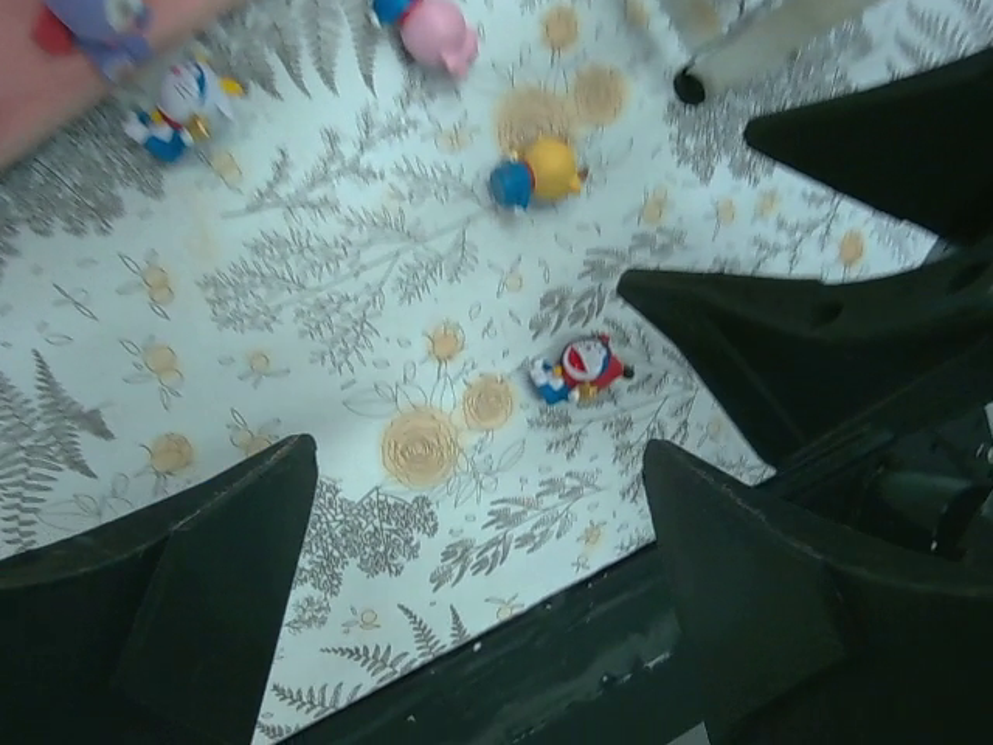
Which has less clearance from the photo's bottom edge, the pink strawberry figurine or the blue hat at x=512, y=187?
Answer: the blue hat
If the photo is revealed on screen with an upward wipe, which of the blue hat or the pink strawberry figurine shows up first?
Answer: the blue hat
